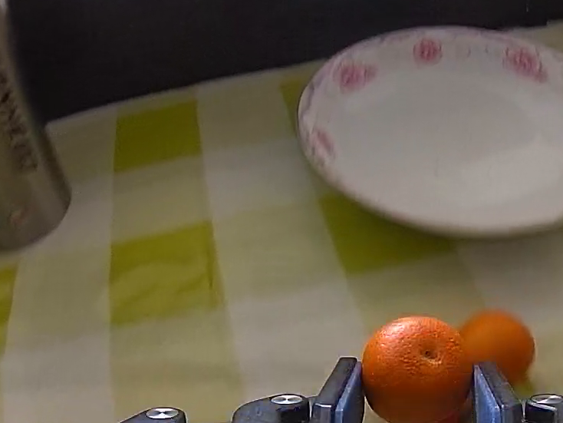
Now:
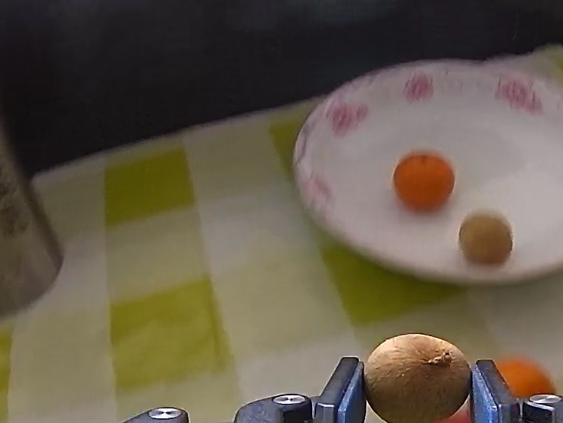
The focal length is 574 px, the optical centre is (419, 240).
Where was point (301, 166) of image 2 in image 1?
[305, 119]
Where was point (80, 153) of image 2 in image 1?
[95, 102]
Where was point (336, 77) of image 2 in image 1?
[348, 38]
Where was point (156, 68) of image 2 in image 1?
[172, 22]
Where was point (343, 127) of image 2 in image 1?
[350, 84]
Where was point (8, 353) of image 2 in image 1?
[10, 287]
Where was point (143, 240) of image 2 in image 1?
[149, 185]
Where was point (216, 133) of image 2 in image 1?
[228, 88]
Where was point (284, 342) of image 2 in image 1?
[275, 285]
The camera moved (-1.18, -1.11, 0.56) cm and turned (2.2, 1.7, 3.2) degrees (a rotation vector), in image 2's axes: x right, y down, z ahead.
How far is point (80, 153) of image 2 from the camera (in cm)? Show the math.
In image 1: (95, 102)
Lens distortion: too large to triangulate
Depth by eye ≈ 32.6 cm
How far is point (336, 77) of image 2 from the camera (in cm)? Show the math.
In image 1: (348, 38)
Lens distortion: too large to triangulate
Depth by eye ≈ 37.9 cm
